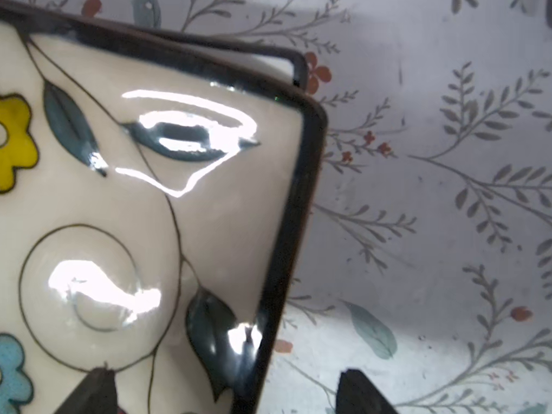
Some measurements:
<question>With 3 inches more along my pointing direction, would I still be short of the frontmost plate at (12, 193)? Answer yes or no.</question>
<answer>no</answer>
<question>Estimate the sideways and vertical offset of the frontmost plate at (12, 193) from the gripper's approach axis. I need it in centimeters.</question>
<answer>left 6.9 and up 3.1</answer>
